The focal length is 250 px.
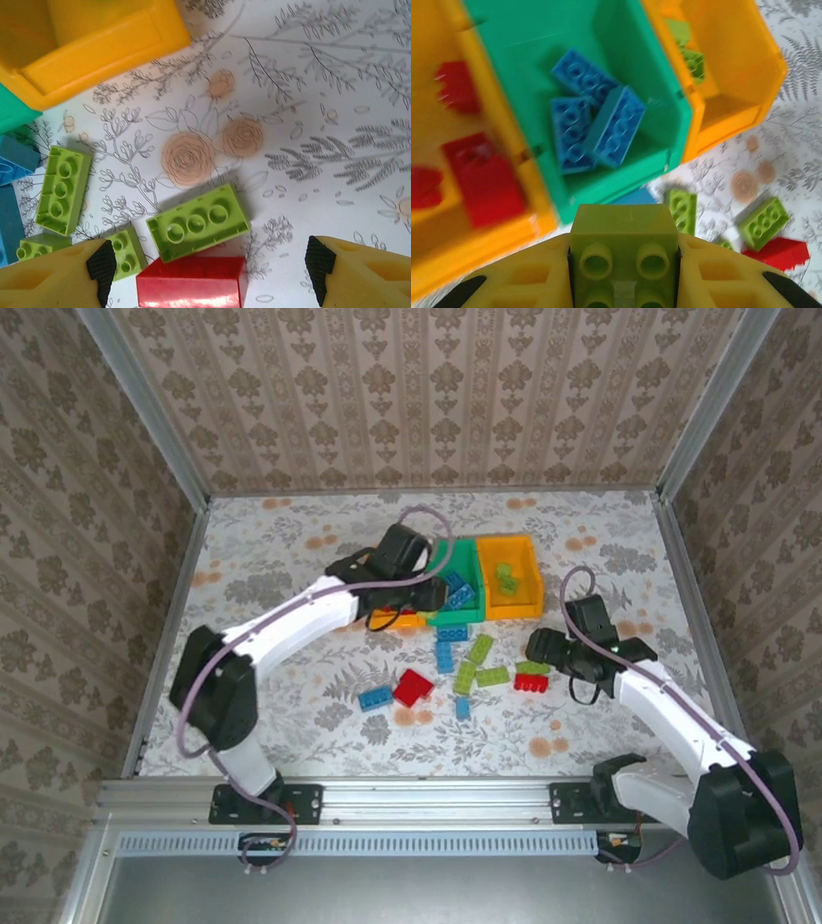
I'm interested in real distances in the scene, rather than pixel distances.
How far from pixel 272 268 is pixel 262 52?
14.1 centimetres

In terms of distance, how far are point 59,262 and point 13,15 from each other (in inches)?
7.12

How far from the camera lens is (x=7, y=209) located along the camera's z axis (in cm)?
20.9

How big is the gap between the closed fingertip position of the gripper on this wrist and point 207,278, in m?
0.059

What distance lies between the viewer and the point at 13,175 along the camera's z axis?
8.13 inches

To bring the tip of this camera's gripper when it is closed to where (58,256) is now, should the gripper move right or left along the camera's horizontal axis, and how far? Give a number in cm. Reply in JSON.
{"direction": "left", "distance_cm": 4.6}

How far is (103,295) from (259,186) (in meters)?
0.109

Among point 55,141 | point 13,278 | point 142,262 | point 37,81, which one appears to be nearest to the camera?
point 13,278

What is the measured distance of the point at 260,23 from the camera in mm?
165

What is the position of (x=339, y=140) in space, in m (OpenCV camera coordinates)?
(0.081, -0.008, 0.151)

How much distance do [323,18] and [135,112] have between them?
0.141 metres

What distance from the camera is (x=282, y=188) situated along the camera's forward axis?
16.0cm

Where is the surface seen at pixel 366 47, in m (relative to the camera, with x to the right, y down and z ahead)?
(0.096, -0.063, 0.148)

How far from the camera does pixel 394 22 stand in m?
0.145

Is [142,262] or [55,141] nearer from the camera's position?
[142,262]

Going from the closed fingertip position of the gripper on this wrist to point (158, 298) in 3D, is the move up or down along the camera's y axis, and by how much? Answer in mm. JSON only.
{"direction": "down", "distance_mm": 50}

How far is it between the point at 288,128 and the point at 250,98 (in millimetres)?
32

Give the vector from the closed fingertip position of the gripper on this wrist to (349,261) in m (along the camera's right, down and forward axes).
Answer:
(0.038, -0.005, -0.024)

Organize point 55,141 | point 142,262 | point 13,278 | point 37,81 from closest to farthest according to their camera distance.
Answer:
point 13,278 < point 37,81 < point 142,262 < point 55,141

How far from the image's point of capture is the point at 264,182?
0.163m

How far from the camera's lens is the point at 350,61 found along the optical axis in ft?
0.494

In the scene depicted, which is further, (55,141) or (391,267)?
(55,141)

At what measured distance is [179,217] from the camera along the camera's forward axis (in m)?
0.169

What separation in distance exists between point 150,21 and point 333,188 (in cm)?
14.6

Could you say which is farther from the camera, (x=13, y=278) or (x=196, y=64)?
(x=196, y=64)

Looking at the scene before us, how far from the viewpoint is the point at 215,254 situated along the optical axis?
0.170 metres

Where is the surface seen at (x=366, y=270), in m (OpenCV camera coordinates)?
(0.042, 0.031, 0.065)
